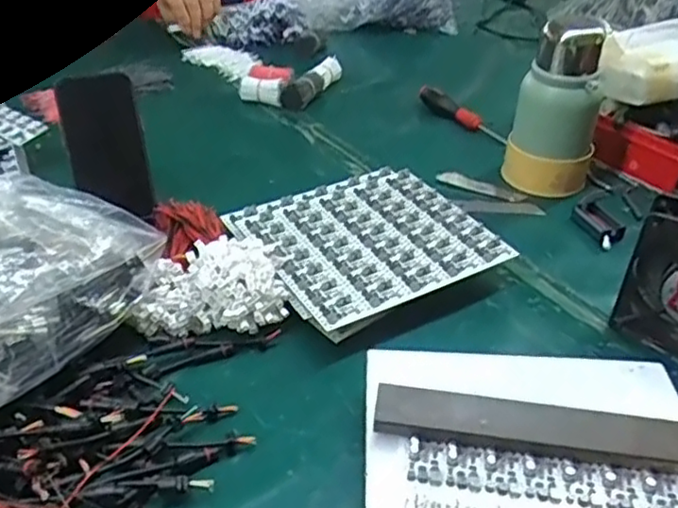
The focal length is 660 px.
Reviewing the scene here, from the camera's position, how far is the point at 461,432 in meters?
0.411

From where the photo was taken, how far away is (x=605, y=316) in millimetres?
569

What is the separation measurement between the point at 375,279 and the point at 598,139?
14.94 inches

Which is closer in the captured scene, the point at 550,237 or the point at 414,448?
the point at 414,448

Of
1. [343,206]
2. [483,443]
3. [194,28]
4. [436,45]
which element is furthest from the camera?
[436,45]

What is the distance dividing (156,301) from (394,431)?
22.9 cm

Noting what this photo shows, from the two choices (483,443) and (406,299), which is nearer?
(483,443)

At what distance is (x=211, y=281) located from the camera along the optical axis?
1.700 feet

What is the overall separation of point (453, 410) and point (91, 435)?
0.237 meters

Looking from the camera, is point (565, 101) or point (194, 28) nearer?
point (565, 101)

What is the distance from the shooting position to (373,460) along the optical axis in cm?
41.2

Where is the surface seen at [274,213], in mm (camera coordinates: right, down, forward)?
(-62, -39, 631)

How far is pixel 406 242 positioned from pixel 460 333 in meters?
0.100

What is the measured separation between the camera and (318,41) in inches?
40.58

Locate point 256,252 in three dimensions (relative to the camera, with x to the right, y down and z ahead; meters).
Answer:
(-0.068, -0.001, 0.544)

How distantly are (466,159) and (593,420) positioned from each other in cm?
48.5

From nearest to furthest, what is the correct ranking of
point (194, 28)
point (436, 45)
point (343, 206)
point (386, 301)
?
point (386, 301) → point (343, 206) → point (194, 28) → point (436, 45)

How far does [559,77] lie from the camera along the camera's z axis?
66.5 cm

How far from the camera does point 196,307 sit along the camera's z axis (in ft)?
1.745

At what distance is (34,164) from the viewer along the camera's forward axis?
2.544 feet

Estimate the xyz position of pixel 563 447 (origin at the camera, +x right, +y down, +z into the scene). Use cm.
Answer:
(13.9, 12.0, 40.7)

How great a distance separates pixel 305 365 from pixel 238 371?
5.4 centimetres

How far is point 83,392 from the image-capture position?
46.9cm
